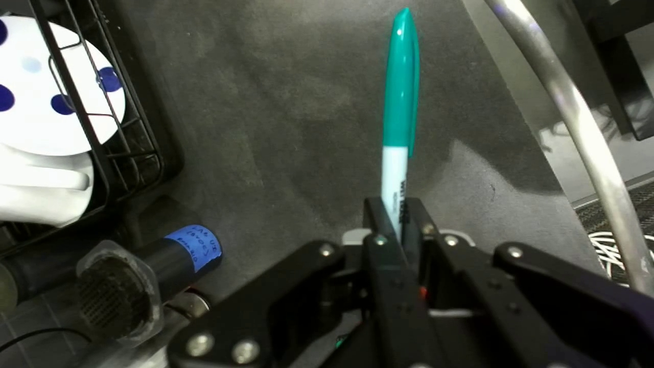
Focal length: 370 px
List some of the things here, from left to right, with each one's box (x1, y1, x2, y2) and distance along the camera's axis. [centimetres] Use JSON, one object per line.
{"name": "black wire dish rack", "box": [0, 0, 183, 256], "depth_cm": 39.3}
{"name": "white mug", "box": [0, 144, 94, 227], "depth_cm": 35.8}
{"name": "white polka dot plate", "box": [0, 16, 125, 156], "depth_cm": 35.9}
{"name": "black cylindrical bottle", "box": [77, 225, 222, 339], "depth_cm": 32.6}

